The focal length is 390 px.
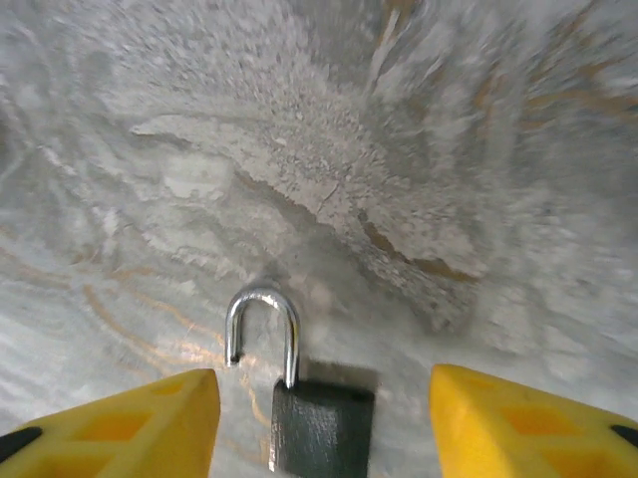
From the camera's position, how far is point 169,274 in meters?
0.133

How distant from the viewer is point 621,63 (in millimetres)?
97

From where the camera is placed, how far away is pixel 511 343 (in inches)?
4.44

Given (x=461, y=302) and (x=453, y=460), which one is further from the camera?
(x=461, y=302)

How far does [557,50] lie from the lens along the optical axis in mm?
100

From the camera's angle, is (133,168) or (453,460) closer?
(453,460)

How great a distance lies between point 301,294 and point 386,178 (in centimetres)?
4.5

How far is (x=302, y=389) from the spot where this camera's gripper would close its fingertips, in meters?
0.032

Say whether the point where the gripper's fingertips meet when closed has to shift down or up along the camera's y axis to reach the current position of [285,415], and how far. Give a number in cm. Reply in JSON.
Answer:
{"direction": "down", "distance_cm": 2.0}

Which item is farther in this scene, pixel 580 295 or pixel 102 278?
pixel 102 278

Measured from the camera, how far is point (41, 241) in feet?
0.467

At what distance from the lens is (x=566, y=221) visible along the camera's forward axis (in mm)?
105

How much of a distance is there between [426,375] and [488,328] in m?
0.024

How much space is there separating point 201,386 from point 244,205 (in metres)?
0.059

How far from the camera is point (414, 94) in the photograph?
0.357 feet

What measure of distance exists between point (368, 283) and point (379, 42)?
7.0 cm

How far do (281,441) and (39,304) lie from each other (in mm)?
105

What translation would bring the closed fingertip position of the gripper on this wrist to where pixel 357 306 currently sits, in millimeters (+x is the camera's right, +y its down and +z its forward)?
(10, -15, 27)

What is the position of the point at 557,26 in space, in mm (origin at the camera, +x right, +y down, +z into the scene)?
(61, -55, 99)

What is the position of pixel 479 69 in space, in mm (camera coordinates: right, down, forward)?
(43, -46, 104)

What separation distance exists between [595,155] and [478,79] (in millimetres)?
37

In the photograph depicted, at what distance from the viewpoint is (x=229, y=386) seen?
134 millimetres

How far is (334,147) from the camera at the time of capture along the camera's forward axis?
4.55 inches

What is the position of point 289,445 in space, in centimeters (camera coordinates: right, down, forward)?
(-1.0, 6.6, 12.2)

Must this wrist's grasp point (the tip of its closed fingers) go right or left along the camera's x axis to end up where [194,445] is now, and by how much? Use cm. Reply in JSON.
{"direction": "left", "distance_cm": 2.7}

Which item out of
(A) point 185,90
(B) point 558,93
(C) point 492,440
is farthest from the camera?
(A) point 185,90

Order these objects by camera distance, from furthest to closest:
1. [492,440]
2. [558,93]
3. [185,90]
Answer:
[185,90] > [558,93] > [492,440]
